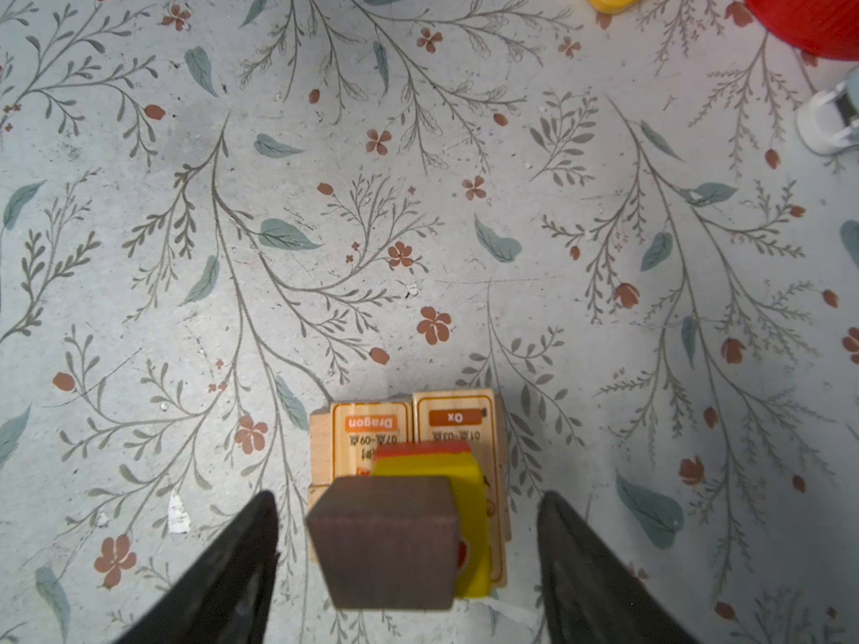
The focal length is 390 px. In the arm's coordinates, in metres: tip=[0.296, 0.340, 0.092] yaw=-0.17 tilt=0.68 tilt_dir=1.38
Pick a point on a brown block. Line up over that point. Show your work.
Brown block: pixel (384, 529)
Spot straight below the gripper: (404, 514)
Offset right in the picture: about -0.004 m
Offset up in the picture: about 0.002 m
Picture right, in the arm's axes = (cos(yaw), sin(yaw)) = (cos(-0.17), sin(-0.17)) = (0.986, -0.169)
Picture up, in the arm's axes = (-sin(yaw), cos(yaw)) = (0.169, 0.986)
Move = offset right * picture right + offset up * picture up = -0.004 * (0.986, -0.169) + 0.002 * (0.169, 0.986) = (-0.004, 0.003) m
New position = tip + move = (0.296, 0.340) + (-0.004, 0.003) = (0.292, 0.343) m
Distance to move = sqrt((-0.004)^2 + 0.003^2) = 0.005 m
Lined up before moving (within 0.02 m)? 0.005 < 0.02, so yes
